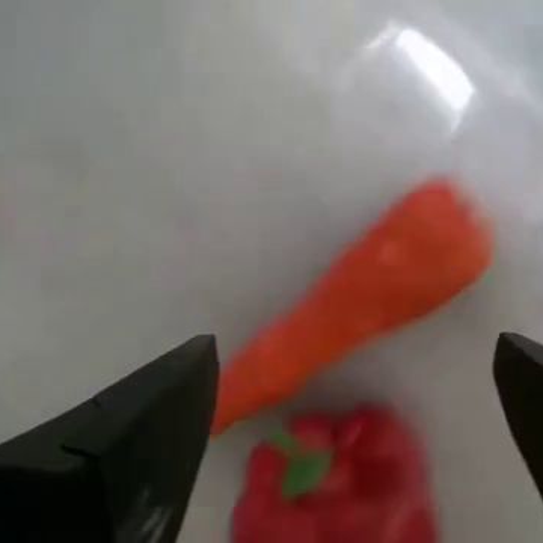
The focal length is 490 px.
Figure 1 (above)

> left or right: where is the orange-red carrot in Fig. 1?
Right
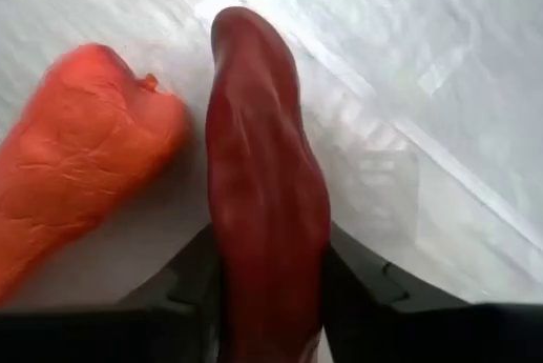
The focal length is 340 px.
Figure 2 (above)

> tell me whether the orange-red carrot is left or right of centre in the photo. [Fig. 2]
Left
